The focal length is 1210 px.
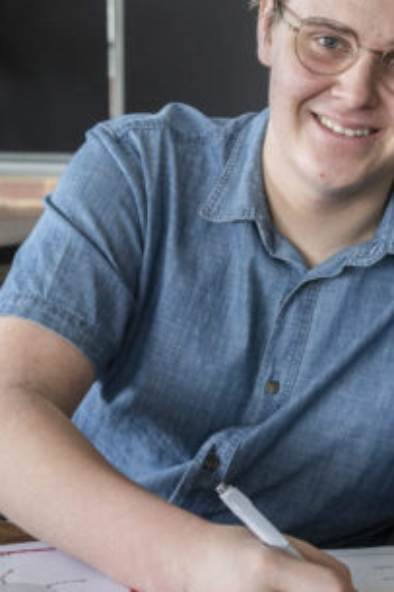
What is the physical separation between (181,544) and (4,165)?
2900 millimetres

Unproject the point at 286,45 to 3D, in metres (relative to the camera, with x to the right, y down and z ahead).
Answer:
(0.09, -0.25, 1.22)

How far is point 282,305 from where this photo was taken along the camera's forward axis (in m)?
1.25

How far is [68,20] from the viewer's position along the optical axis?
3.53 metres

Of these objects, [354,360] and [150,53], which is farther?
[150,53]

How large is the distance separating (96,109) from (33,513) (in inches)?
103

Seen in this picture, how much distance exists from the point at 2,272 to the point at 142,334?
1.41 meters

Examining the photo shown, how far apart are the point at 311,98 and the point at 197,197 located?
17 cm

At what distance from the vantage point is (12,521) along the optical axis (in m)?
1.04

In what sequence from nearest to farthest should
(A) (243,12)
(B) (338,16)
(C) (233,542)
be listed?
(C) (233,542) → (B) (338,16) → (A) (243,12)

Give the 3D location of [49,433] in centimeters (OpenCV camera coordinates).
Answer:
(-13, 12, 103)

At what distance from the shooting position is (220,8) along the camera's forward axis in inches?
131

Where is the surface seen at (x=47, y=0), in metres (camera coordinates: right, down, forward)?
(-0.44, -0.86, 3.55)

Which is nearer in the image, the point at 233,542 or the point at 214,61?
the point at 233,542

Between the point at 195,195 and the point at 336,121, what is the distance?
0.18m

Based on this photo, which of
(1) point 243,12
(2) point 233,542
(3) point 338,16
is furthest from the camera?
(1) point 243,12

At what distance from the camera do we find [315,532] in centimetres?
127

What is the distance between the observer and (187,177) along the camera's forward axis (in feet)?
4.31

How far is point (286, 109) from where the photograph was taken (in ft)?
4.09

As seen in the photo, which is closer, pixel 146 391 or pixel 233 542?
pixel 233 542

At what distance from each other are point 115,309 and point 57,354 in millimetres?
94

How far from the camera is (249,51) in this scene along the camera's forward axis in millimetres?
3309

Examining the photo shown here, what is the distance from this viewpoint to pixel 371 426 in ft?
4.08
